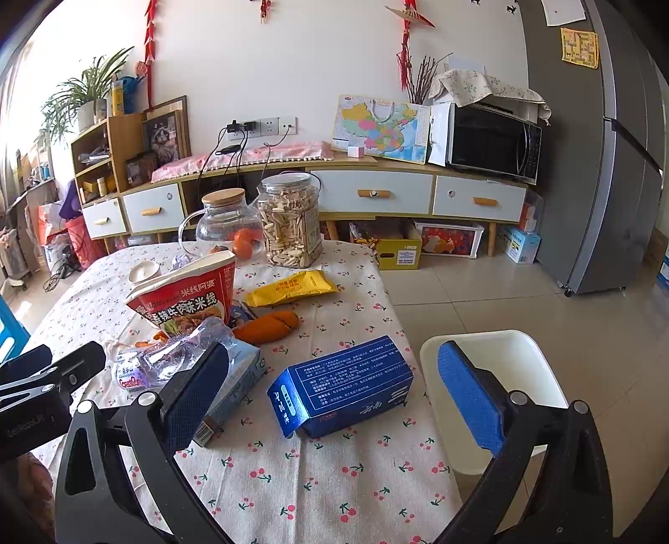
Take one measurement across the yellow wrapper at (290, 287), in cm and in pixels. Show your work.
Physical span: about 12.3 cm
Endpoints: (245, 297), (327, 279)
Span in the image = sqrt((327 - 245)^2 + (297 - 279)^2) = 84 px
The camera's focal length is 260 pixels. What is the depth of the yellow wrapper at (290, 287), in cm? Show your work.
Distance = focal length * physical span / span in the image = 260 * 12.3 / 84 = 38.1 cm
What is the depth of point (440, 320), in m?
0.770
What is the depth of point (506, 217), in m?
0.965
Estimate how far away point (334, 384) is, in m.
0.205
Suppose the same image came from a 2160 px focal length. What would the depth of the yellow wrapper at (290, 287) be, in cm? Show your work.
Distance = focal length * physical span / span in the image = 2160 * 12.3 / 84 = 316.3 cm
